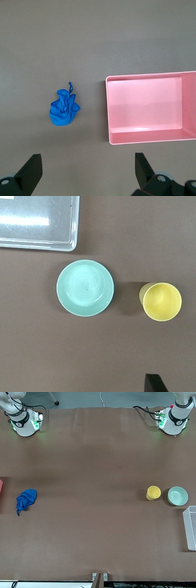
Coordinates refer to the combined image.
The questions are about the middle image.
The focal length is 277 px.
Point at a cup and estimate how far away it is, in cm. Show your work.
Pixel: (160, 301)
Opposite edges: (160, 282), (160, 321)
Size in pixels = 321 - 282 = 39 px
Actual size ≈ 8.1 cm
Depth = focal length · actual size / size in pixels = 277 · 8.1 / 39 = 57.5 cm
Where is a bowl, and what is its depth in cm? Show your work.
Pixel: (85, 288)
Opposite edges: (56, 288), (114, 288)
Size in pixels = 114 - 56 = 58 px
Actual size ≈ 12.5 cm
Depth = focal length · actual size / size in pixels = 277 · 12.5 / 58 = 59.7 cm
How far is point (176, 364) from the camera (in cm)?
64.5
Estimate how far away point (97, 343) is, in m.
0.637
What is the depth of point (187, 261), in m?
0.611
